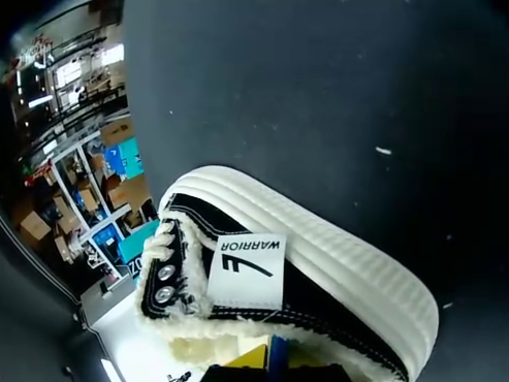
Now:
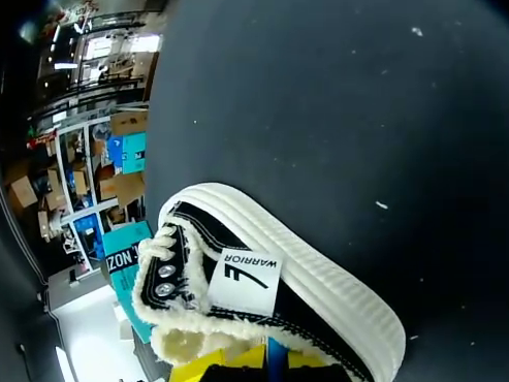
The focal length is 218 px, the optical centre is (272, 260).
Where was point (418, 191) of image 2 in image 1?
[426, 129]
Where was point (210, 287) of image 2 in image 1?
[209, 284]
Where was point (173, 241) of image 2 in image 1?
[172, 237]
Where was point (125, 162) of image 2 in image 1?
[127, 168]
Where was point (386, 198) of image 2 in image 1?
[386, 142]
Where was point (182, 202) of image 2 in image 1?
[176, 194]
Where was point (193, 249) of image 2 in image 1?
[191, 243]
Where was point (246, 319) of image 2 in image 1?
[250, 318]
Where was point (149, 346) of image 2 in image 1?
hidden
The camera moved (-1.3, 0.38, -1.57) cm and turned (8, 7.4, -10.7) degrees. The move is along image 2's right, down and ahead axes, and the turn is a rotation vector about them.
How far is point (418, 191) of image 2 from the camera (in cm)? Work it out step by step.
Same point in image 1: (426, 129)
Lens distortion: too large to triangulate
Estimated depth ≈ 7.8 cm
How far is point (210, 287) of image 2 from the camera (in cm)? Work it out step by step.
Same point in image 1: (209, 284)
Lens distortion: small
With the camera's turn undone = (209, 284) rotated by (-8, -7.4, 10.7) degrees = (169, 301)
Disparity in x = 169 − 210 = -41 px
Pixels from centre = 169 − 272 = -103 px
Depth = (focal length × move right − pixels from centre × move ahead) / disparity = (218 × (-1.3) − (-103) × (-1.57)) / (-41) = (-283.4 − 161.71) / (-41) = -445.11 / (-41) = 10.9 cm
